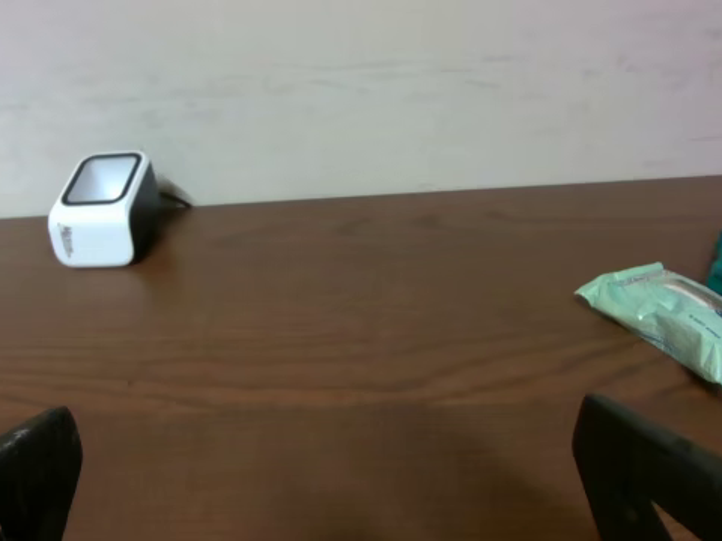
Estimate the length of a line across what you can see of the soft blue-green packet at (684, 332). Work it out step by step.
Physical size ~ 5.4 cm
Edges: (672, 356), (707, 289)
Apparent size = sqrt((707 - 672)**2 + (356 - 289)**2) = 76 px
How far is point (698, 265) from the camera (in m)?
0.429
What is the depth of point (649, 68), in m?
0.530
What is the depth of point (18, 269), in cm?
52.5
